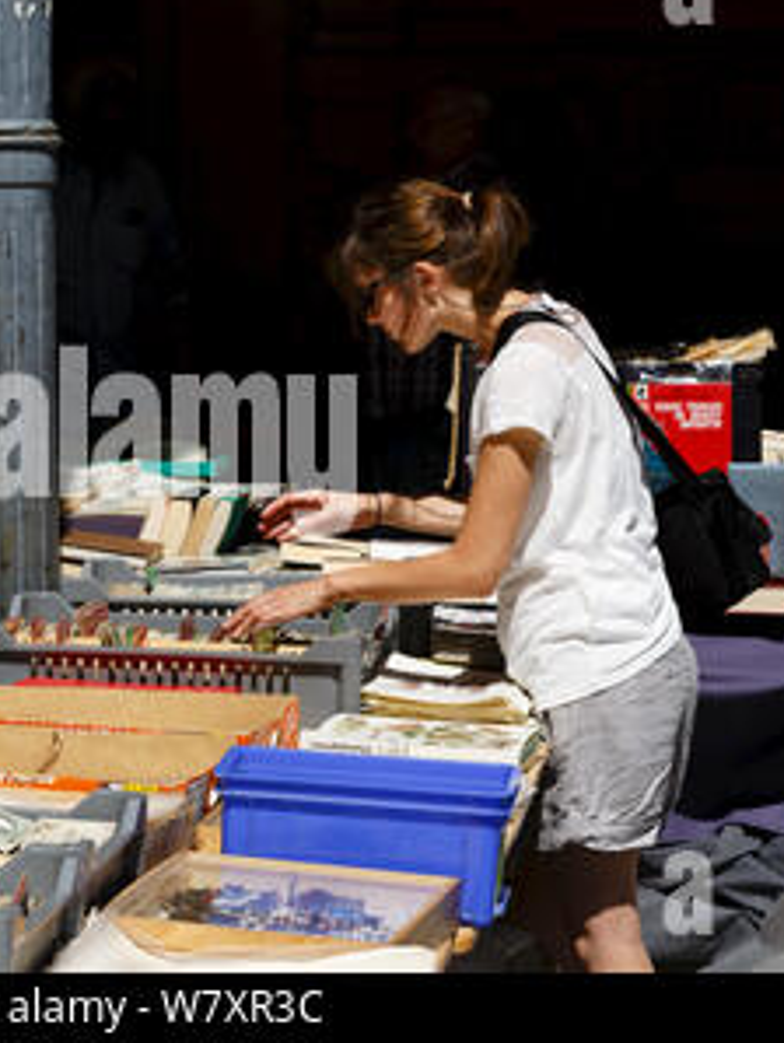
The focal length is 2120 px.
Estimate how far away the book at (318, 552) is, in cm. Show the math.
Endpoints: (278, 554), (367, 554)
Real size ≈ 23.1 cm
Size in pixels = 367 - 278 = 89 px
Distance = focal length · real size / size in pixels = 2120 · 23.1 / 89 = 550.2 cm
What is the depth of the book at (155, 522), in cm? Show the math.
Endpoints: (158, 494), (149, 543)
Real size ≈ 13.5 cm
Size in pixels = √((158 - 149)² + (543 - 494)²) = 50 px
Distance = focal length · real size / size in pixels = 2120 · 13.5 / 50 = 572.4 cm
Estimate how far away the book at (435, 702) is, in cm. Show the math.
Endpoints: (361, 695), (529, 704)
Real size ≈ 33.0 cm
Size in pixels = √((529 - 361)² + (704 - 695)²) = 168 px
Distance = focal length · real size / size in pixels = 2120 · 33.0 / 168 = 416.4 cm
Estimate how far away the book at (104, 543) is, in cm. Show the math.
Endpoints: (60, 539), (161, 551)
Real size ≈ 26.7 cm
Size in pixels = √((161 - 60)² + (551 - 539)²) = 102 px
Distance = focal length · real size / size in pixels = 2120 · 26.7 / 102 = 554.9 cm
